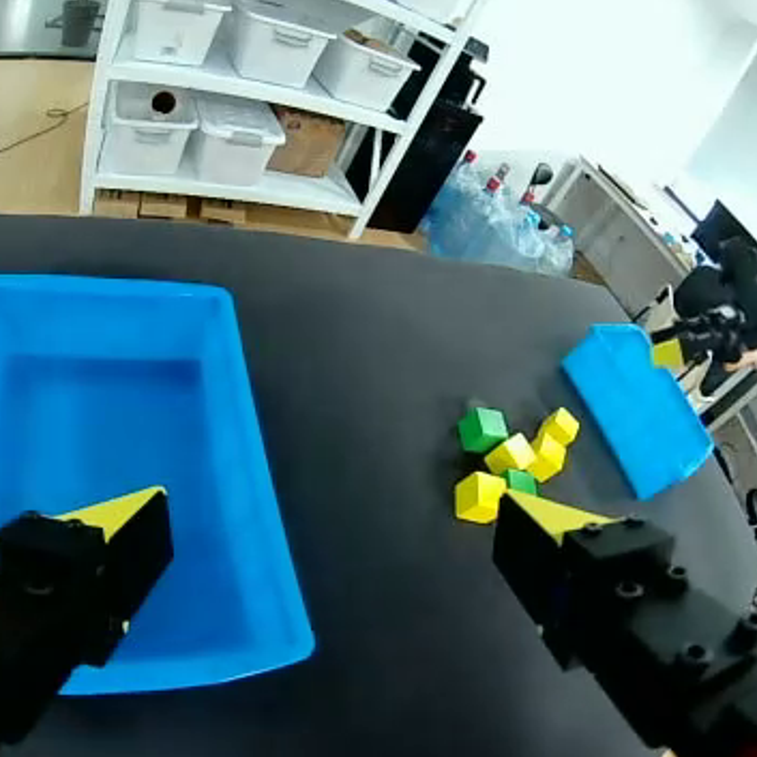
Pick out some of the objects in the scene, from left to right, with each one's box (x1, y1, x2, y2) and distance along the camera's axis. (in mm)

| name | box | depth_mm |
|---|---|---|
| cardboard box | [92, 189, 139, 219] | 1426 |
| white storage shelf | [94, 154, 362, 217] | 1754 |
| white storage shelf | [109, 34, 405, 133] | 1190 |
| clear plastic storage box | [193, 94, 285, 187] | 1398 |
| cardboard box | [266, 105, 345, 178] | 1649 |
| plastic water bottle | [420, 150, 483, 238] | 1894 |
| yellow cube | [455, 472, 506, 523] | 319 |
| green cube | [457, 407, 508, 455] | 366 |
| yellow cube | [485, 433, 534, 476] | 359 |
| yellow cube | [528, 429, 566, 483] | 374 |
| yellow cube | [540, 407, 579, 446] | 411 |
| large blue plastic tray | [562, 324, 712, 500] | 423 |

